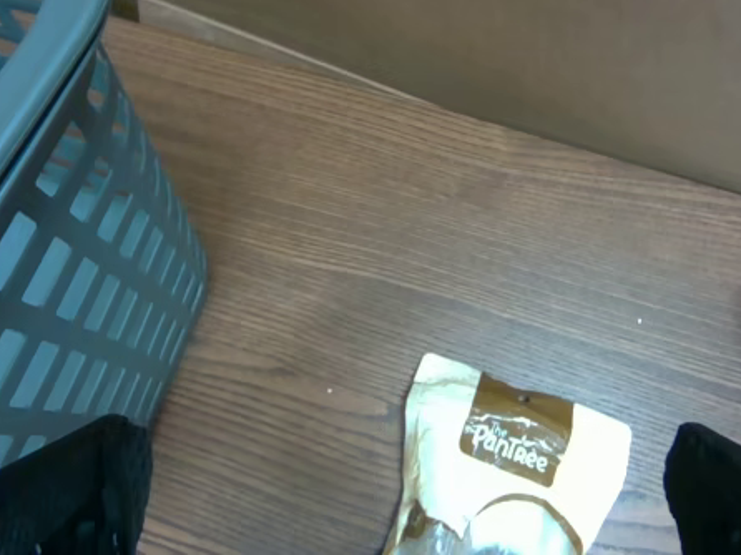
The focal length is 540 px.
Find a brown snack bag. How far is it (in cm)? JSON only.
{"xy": [517, 456], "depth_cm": 35.7}
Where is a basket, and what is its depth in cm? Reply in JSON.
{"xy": [37, 255], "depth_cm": 18.7}
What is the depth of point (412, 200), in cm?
44.9
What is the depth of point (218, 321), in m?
0.410
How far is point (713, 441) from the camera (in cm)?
8.4
